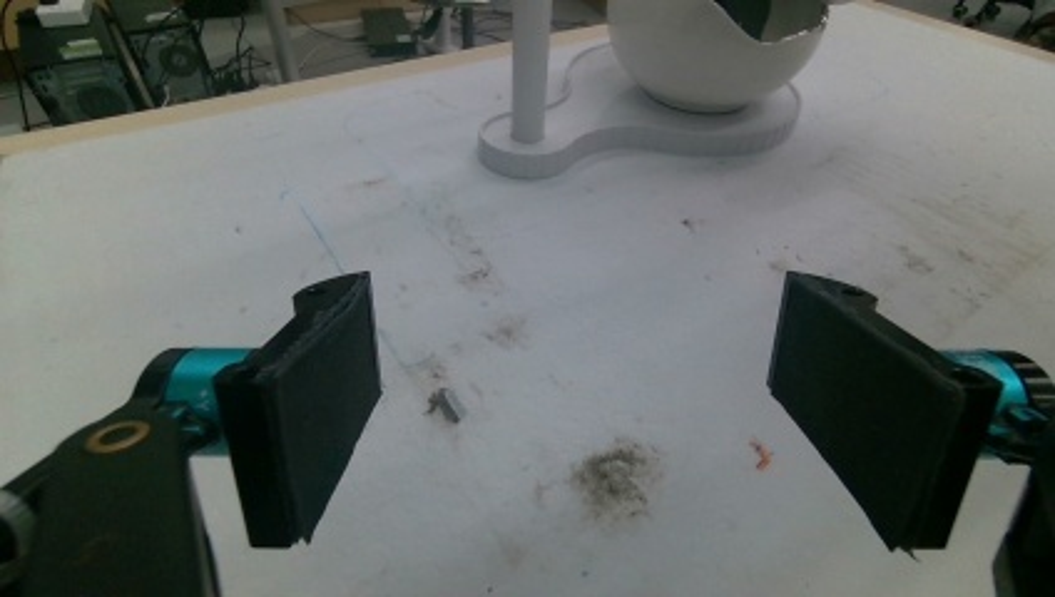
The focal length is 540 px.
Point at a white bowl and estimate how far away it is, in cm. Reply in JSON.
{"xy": [707, 58], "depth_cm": 30.5}
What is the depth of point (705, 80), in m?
0.32
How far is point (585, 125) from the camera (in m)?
0.34
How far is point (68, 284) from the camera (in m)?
0.23
